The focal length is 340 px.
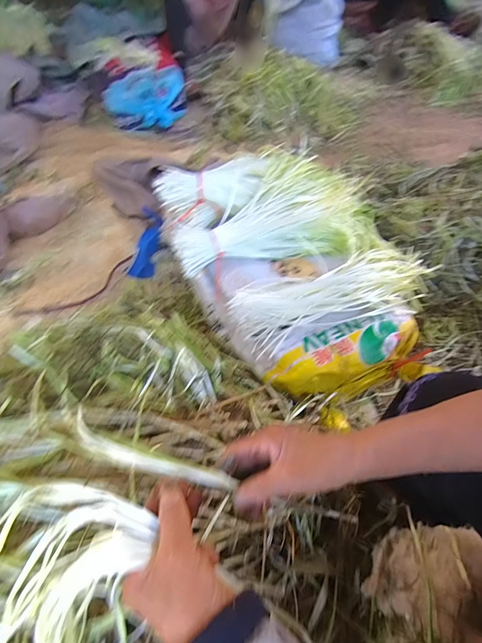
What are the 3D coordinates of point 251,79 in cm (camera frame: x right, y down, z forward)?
(5.3, -117.1, 162.4)

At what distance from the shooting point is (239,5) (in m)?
2.024

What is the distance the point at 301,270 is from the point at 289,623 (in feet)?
2.197

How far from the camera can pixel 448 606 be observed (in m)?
0.426

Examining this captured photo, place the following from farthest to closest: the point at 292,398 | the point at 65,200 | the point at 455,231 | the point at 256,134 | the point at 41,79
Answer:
the point at 41,79 → the point at 256,134 → the point at 65,200 → the point at 455,231 → the point at 292,398

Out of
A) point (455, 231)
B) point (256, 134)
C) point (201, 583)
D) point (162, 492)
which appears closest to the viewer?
point (201, 583)

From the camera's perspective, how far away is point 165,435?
0.467m

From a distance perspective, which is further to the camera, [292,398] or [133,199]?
[133,199]

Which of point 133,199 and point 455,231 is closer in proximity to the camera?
point 455,231

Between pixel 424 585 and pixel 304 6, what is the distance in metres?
2.685

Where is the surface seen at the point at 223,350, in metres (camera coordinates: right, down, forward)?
(-0.041, 0.069, 0.800)

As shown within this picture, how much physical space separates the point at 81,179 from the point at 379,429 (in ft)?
4.274

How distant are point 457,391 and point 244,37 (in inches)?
103.60

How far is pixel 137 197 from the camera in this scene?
3.759 feet

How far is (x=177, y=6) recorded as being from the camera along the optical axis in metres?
1.949

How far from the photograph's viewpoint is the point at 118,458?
12.60 inches

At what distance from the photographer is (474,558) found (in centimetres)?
44.3

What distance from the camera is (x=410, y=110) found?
1.762 meters

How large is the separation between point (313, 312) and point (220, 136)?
1.266m

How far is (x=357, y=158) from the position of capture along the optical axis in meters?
1.458

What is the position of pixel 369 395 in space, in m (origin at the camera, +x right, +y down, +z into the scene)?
(0.324, 0.187, 0.849)

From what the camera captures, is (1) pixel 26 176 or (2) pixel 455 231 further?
(1) pixel 26 176

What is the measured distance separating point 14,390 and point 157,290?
1.733ft
